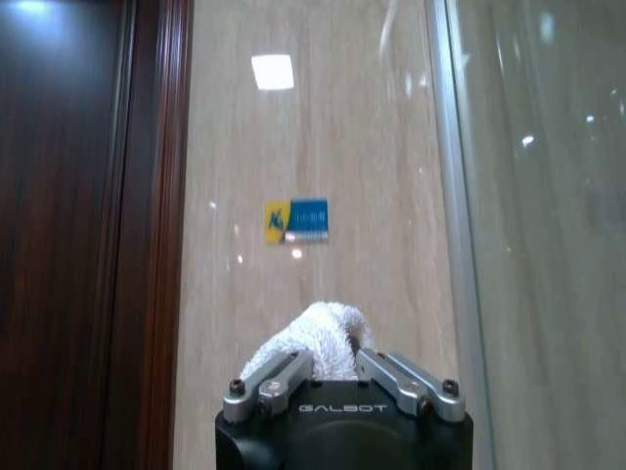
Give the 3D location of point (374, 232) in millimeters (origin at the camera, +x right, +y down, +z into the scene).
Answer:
(107, -7, 595)

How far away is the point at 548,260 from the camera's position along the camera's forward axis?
67.3 cm

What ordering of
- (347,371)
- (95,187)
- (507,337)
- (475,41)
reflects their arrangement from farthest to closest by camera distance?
(95,187) > (475,41) > (507,337) > (347,371)

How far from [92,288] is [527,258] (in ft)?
3.06

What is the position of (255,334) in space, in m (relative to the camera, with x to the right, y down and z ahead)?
(-0.109, 0.129, 0.564)

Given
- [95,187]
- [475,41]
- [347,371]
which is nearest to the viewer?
[347,371]

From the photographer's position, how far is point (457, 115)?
0.61 metres

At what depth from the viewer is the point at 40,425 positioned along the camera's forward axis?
24.80 inches

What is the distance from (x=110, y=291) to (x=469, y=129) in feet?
2.53

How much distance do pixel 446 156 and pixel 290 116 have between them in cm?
31.1

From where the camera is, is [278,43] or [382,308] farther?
[278,43]

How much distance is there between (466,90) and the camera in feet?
2.01

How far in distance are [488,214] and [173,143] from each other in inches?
23.28

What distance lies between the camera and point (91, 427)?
0.63 metres

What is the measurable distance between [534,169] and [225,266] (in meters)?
0.68

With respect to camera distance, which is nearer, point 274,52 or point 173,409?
point 173,409

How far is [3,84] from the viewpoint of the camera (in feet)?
2.44

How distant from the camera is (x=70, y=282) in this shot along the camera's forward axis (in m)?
0.67

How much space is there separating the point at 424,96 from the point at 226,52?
413 mm

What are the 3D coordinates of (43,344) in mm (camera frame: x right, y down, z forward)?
(-569, 167, 654)

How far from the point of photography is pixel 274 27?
26.28 inches

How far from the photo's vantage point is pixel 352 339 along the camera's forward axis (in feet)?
0.59

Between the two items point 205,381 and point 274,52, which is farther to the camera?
point 274,52
